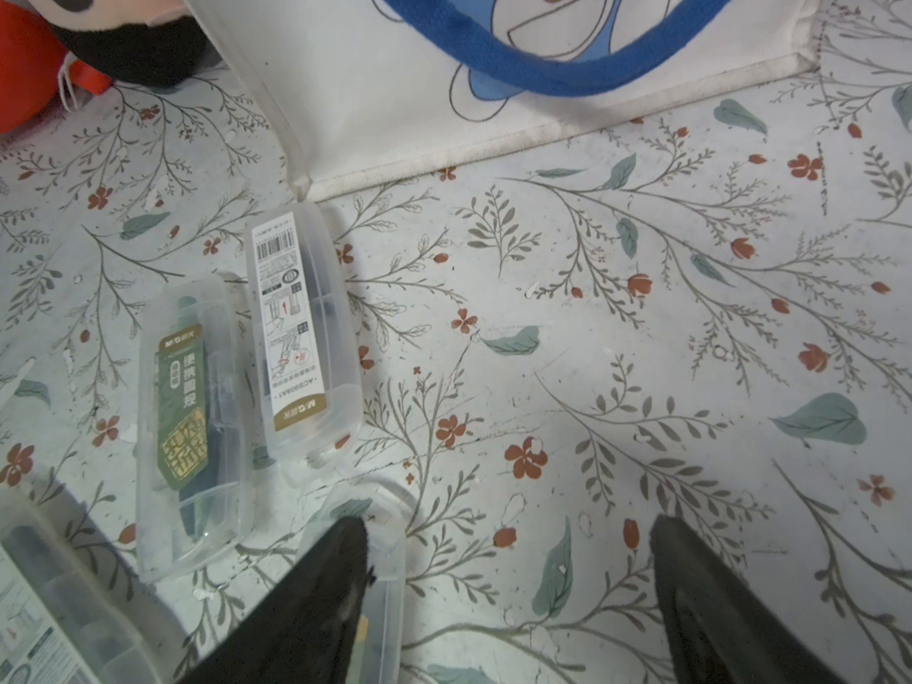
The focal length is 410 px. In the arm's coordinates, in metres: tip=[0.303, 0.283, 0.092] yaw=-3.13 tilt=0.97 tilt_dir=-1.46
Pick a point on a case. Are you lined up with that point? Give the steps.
Case: pixel (381, 559)
Going straight down, the gripper lands at: (541, 546)
Offset right in the image ≈ -0.064 m
Offset up in the image ≈ -0.005 m
Image right, in the arm's axes = (cos(yaw), sin(yaw)) = (cos(-3.13), sin(-3.13)) = (-1.000, -0.012)
Image up, in the arm's axes = (-sin(yaw), cos(yaw)) = (0.012, -1.000)
Move = offset right * image right + offset up * image up = -0.064 * (-1.000, -0.012) + (-0.005) * (0.012, -1.000) = (0.064, 0.006) m
Goal = tip + move = (0.303, 0.283) + (0.064, 0.006) = (0.367, 0.289) m
Length of the move = sqrt(0.064^2 + 0.006^2) = 0.064 m
Lined up (within 0.02 m)? 0.064 >= 0.02, so no
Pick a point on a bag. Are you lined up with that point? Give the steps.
Bag: pixel (372, 76)
Going straight down, the gripper lands at: (541, 546)
Offset right in the image ≈ -0.077 m
Offset up in the image ≈ 0.202 m
Image right, in the arm's axes = (cos(yaw), sin(yaw)) = (cos(-3.13), sin(-3.13)) = (-1.000, -0.012)
Image up, in the arm's axes = (-sin(yaw), cos(yaw)) = (0.012, -1.000)
Move = offset right * image right + offset up * image up = -0.077 * (-1.000, -0.012) + 0.202 * (0.012, -1.000) = (0.079, -0.201) m
Goal = tip + move = (0.303, 0.283) + (0.079, -0.201) = (0.382, 0.082) m
Length of the move = sqrt(0.079^2 + (-0.201)^2) = 0.216 m
Lined up (within 0.02 m)? 0.216 >= 0.02, so no
